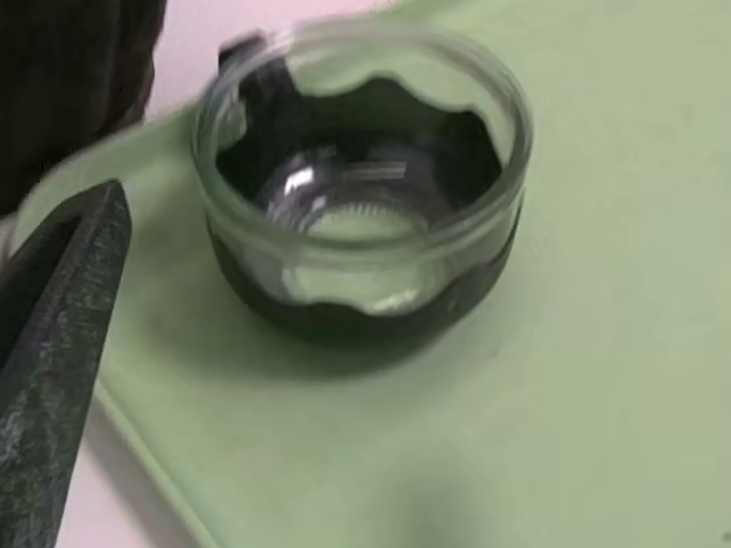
> Locate a jar with one point. Answer "NOT_FOUND" if you can't see it.
(362, 176)
